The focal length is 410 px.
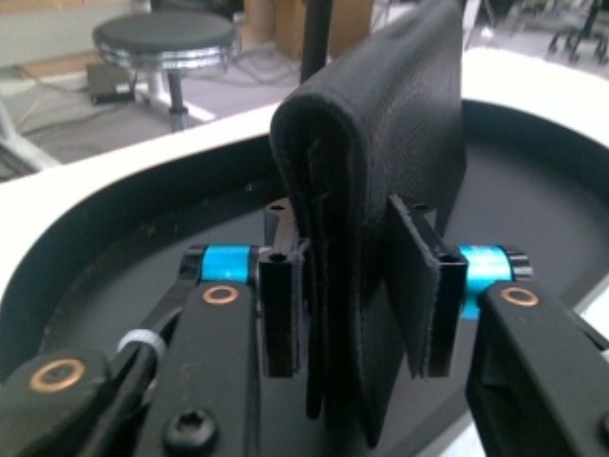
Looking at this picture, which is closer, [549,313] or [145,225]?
[549,313]

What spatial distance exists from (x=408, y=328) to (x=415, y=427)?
52 mm

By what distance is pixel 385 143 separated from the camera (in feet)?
0.314

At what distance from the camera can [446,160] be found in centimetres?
19.0

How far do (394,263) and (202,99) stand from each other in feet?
6.551

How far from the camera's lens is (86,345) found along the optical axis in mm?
149

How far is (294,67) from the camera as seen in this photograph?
2.351m

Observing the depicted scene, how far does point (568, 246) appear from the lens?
0.671 feet

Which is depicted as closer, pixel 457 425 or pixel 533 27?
pixel 457 425

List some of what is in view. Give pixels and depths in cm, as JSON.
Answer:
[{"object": "black wallet", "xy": [383, 143], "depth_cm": 9.5}]

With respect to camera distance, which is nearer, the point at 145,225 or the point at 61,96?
the point at 145,225

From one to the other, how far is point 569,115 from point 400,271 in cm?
34.2

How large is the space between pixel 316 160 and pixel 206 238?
5.00 inches

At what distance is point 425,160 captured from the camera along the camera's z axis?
0.500 ft

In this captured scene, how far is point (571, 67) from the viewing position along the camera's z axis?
2598mm

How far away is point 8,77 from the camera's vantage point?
76.59 inches

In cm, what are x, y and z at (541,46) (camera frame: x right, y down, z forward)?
(169.7, -130.3, 291.3)

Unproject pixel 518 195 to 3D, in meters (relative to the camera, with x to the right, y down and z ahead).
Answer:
(0.126, -0.020, 0.241)
